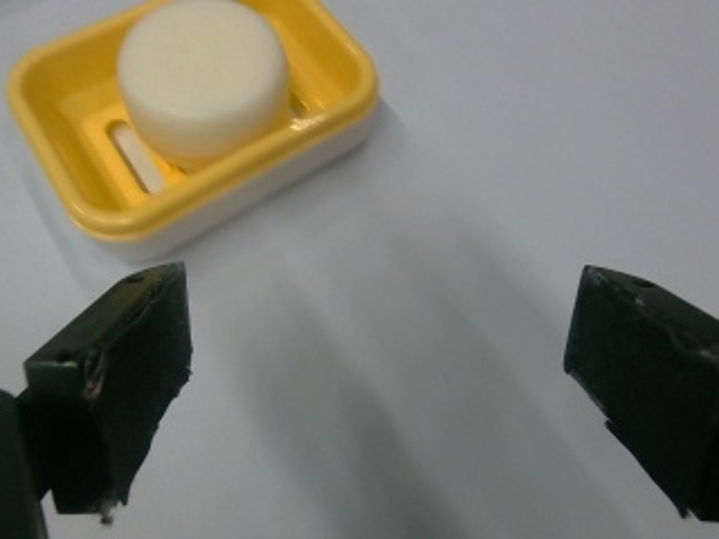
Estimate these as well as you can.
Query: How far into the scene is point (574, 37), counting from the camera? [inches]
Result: 10.4
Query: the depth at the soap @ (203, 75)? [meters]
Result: 0.172
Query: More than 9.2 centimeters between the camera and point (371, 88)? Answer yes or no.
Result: yes
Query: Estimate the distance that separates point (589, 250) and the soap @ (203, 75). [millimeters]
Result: 174
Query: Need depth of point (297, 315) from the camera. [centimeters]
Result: 19.3
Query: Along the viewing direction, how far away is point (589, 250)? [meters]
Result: 0.218
